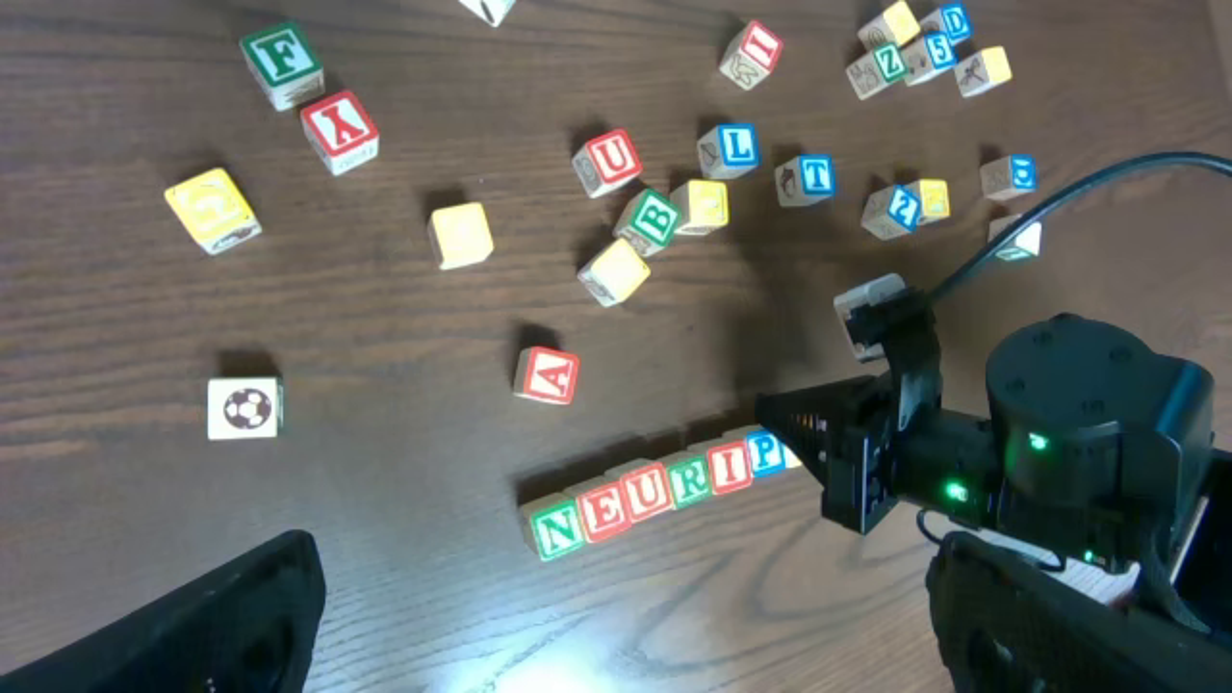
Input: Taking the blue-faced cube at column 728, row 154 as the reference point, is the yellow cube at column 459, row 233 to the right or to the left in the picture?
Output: Left
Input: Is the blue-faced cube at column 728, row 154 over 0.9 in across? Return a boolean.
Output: True
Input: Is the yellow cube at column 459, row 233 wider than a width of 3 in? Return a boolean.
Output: False
